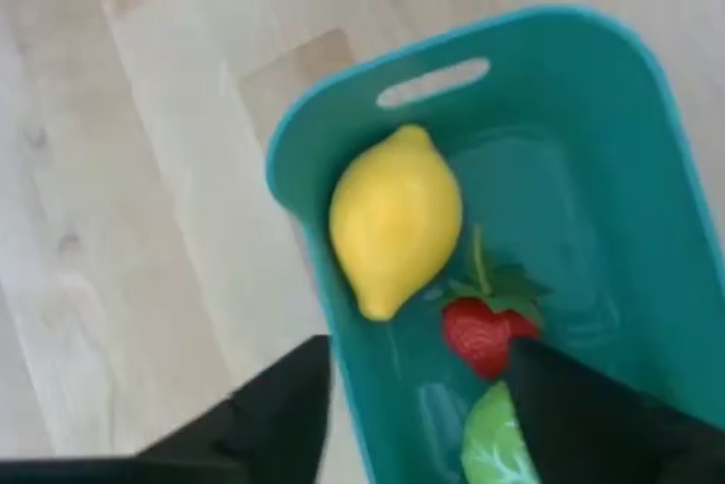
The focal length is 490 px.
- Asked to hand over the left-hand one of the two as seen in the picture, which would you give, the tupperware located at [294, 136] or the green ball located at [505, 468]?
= the tupperware
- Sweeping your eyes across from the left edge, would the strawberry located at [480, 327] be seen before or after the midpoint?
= after
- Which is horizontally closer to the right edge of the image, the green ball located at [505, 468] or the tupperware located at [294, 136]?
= the green ball
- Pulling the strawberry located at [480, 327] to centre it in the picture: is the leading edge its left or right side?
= left
